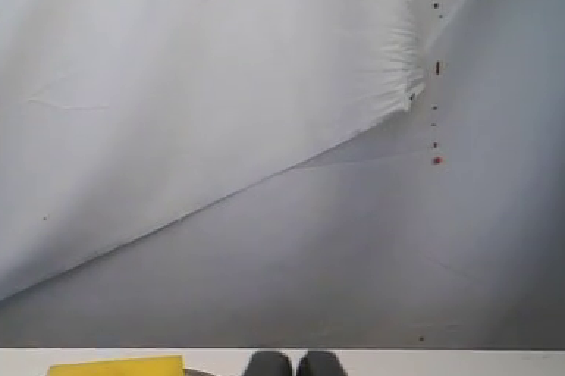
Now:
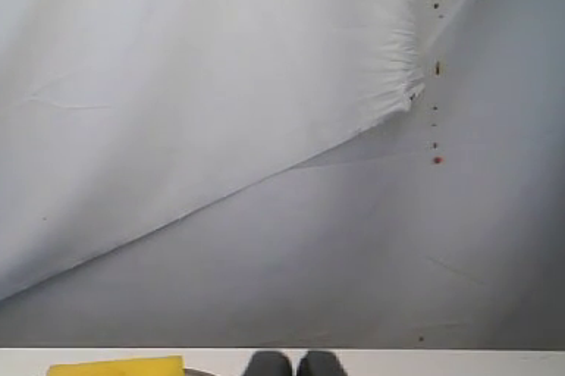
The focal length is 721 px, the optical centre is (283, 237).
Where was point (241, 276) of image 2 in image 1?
[241, 276]
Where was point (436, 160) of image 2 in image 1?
[436, 160]
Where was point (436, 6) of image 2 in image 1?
[436, 6]
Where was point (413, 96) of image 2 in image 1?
[413, 96]
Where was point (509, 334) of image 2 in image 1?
[510, 333]
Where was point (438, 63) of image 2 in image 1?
[438, 63]
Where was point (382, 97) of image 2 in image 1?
[382, 97]
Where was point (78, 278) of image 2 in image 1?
[78, 278]
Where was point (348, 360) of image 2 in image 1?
[348, 360]
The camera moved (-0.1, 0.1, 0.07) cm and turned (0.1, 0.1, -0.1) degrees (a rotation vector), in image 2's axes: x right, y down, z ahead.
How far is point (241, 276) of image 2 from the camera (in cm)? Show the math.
In image 1: (241, 276)
Lens distortion: small
With the camera's turn undone = (241, 276) rotated by (-0.1, -0.1, 0.1) degrees = (240, 277)
Disparity in x = 240 - 241 = -1 px, too small to triangulate
Depth by eye ≈ 88.9 cm
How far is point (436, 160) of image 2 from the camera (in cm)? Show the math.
In image 1: (436, 160)
Lens distortion: small
With the camera's turn undone = (436, 160) rotated by (-0.1, -0.1, 0.1) degrees = (435, 162)
Disparity in y = 162 - 160 = 2 px, too small to triangulate
Depth by eye ≈ 83.1 cm
